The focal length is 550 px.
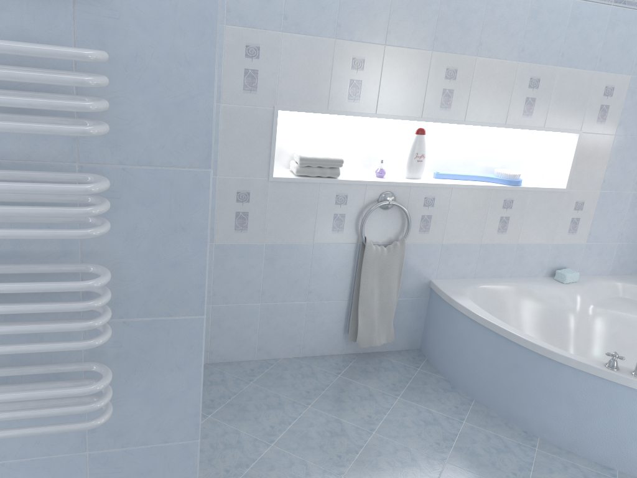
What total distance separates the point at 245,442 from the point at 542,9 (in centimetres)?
254

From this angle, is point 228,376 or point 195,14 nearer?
point 195,14

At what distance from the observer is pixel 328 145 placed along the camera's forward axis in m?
2.90

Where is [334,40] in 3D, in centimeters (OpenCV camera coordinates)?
(7, -92, 254)

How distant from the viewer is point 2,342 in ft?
3.67

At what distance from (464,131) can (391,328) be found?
1183mm

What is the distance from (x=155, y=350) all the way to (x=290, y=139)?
1.79 meters

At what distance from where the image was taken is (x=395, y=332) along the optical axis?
320 centimetres

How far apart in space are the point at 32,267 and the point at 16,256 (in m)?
0.06

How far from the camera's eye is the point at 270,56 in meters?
2.48

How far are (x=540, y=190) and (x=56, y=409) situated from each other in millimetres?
2826

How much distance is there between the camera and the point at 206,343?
286 cm

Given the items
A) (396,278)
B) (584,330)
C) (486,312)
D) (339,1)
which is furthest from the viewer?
(584,330)

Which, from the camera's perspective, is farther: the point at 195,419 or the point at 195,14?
the point at 195,419

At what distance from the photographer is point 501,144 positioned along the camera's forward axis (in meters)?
3.22

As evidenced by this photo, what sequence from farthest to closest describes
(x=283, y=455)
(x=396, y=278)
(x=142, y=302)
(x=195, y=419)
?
(x=396, y=278)
(x=283, y=455)
(x=195, y=419)
(x=142, y=302)

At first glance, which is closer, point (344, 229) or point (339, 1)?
point (339, 1)

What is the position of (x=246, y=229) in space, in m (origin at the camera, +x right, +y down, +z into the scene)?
(-0.35, -0.04, 2.72)

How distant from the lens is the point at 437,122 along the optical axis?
111 inches

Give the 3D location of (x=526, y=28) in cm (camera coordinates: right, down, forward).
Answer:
(106, -107, 281)

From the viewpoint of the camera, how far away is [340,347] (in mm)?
3114

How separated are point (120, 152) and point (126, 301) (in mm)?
316

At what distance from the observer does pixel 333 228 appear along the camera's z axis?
2.86 m
